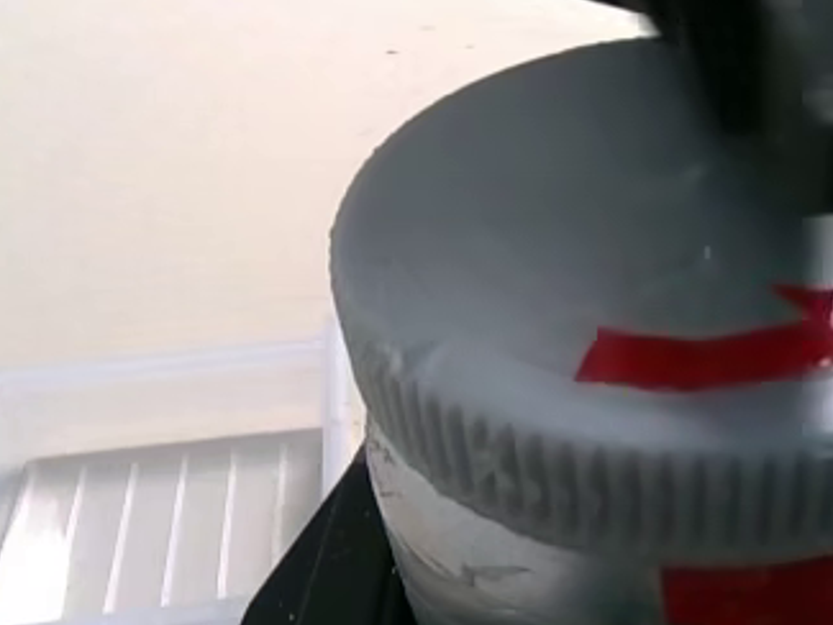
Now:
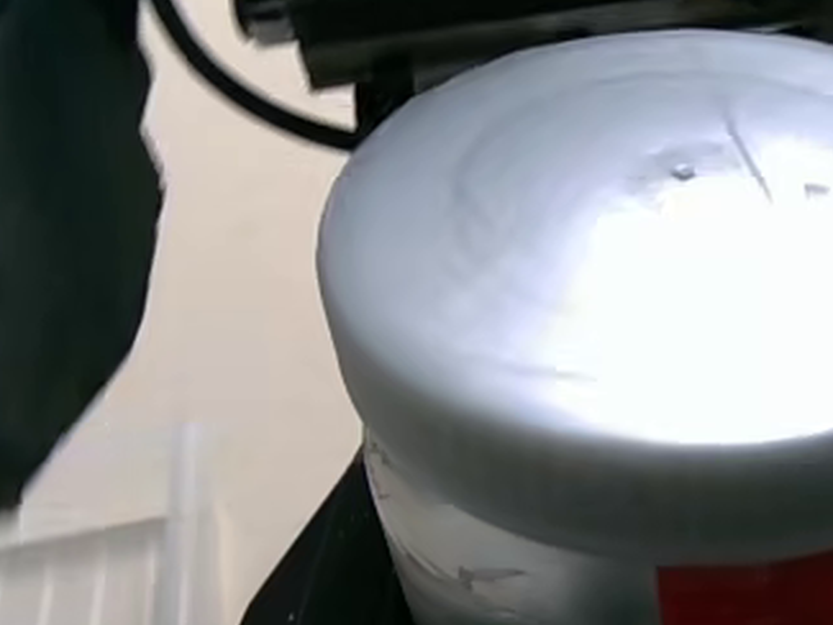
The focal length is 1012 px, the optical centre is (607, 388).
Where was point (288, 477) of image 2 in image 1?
hidden
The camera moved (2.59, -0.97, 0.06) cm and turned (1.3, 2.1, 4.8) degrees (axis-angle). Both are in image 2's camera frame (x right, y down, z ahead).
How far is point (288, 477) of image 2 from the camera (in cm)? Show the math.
Match in image 1: hidden, so can't triangulate
Estimated depth ≈ 29.2 cm
